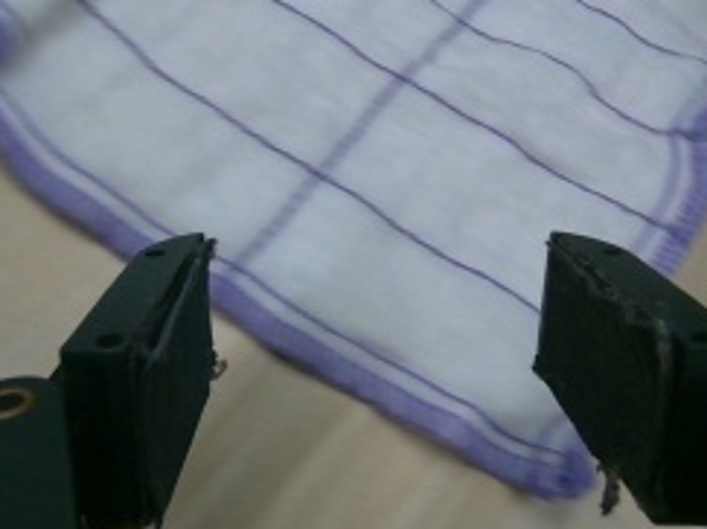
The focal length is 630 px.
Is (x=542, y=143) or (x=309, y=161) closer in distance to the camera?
(x=309, y=161)

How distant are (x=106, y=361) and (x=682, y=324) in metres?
0.07

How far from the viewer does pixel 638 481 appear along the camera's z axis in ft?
0.26

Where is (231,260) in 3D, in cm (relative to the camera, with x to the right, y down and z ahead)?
(-2.9, -0.1, 14.6)

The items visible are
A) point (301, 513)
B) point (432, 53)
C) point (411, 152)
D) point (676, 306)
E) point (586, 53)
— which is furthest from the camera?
point (586, 53)

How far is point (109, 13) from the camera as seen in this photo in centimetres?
17.0

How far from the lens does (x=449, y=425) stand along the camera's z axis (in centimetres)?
14.4

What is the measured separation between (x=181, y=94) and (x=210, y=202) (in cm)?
3.4

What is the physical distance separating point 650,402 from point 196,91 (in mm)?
134

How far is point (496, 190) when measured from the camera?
178mm

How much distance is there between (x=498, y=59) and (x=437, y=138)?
0.04 metres

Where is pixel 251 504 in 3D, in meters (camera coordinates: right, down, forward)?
(-0.020, 0.047, 0.125)

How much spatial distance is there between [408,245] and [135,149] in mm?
72

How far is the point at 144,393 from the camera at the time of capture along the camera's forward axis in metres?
0.07

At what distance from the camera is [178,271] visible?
8.8cm

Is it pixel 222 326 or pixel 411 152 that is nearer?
pixel 222 326

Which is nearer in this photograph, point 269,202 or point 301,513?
point 301,513

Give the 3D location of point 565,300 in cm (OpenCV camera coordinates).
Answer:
(3.2, 0.5, 9.7)

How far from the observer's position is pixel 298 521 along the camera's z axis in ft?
0.41

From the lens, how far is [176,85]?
165 mm

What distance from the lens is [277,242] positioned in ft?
0.50

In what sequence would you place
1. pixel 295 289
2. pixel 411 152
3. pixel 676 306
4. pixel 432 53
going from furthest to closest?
1. pixel 432 53
2. pixel 411 152
3. pixel 295 289
4. pixel 676 306

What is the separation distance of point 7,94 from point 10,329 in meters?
0.06
